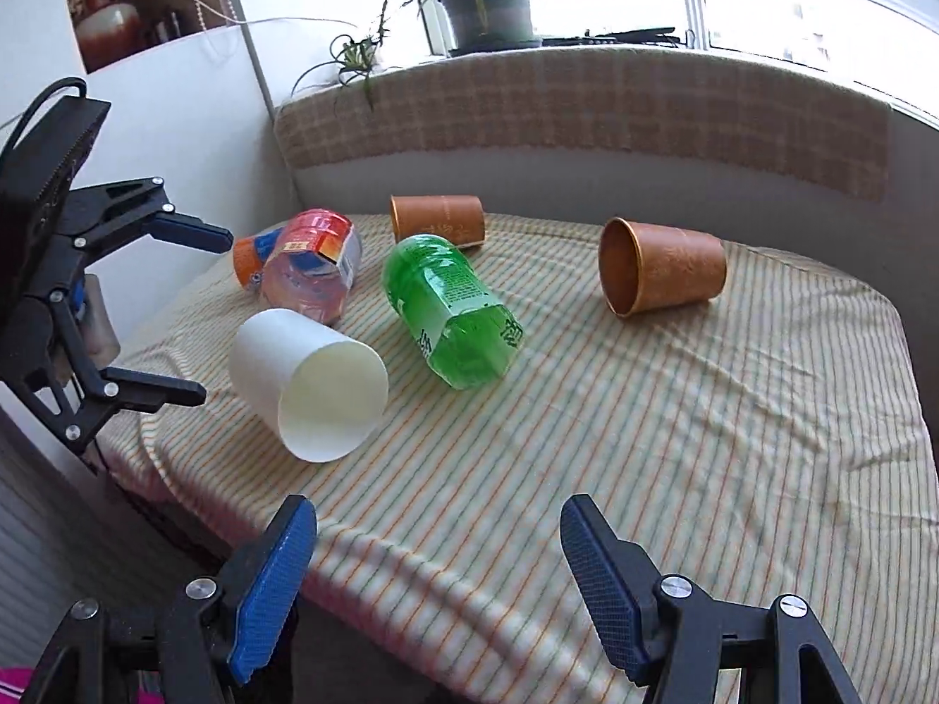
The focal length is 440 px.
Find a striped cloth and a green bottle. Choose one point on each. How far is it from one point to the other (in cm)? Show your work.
Striped cloth: at (750, 435), depth ≈ 19.8 cm
Green bottle: at (464, 330), depth ≈ 25.0 cm
Difference in the image plane ≈ 17.1 cm
Depth difference = 25.0 - 19.8 = 5.2 cm
Total distance = √(difference in the image plane² + depth difference²) = √(17.1² + 5.2²) = 17.9 cm
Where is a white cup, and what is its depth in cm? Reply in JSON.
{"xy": [311, 381], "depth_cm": 22.2}
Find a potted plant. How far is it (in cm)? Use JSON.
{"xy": [491, 19], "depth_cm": 45.7}
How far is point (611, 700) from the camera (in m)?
0.128
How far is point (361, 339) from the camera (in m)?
0.346
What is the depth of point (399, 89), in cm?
51.4
